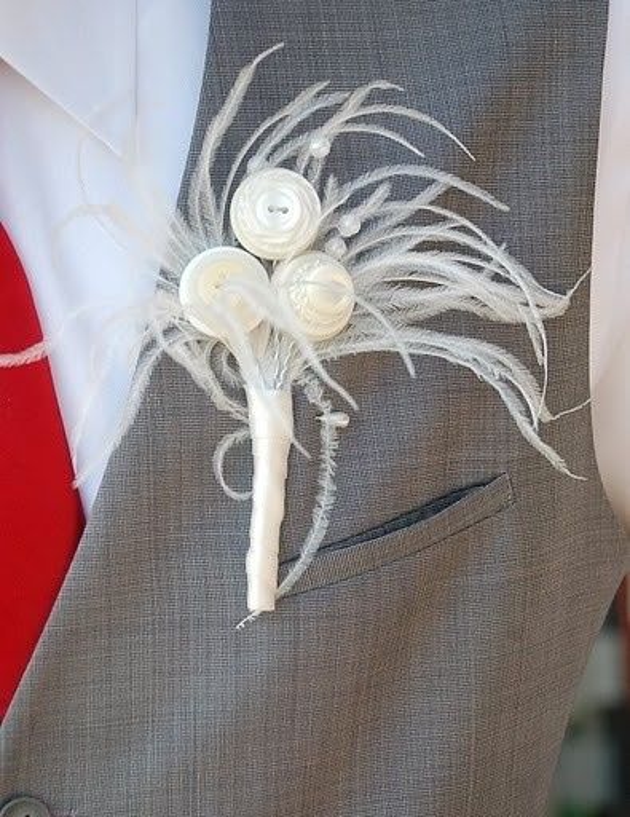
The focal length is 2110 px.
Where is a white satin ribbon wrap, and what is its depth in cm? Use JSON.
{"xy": [267, 490], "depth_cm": 75.1}
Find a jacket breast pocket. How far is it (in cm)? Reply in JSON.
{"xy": [405, 533], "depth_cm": 76.5}
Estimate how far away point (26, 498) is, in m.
0.749
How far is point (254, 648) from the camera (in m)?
0.755
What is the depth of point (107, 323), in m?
0.757
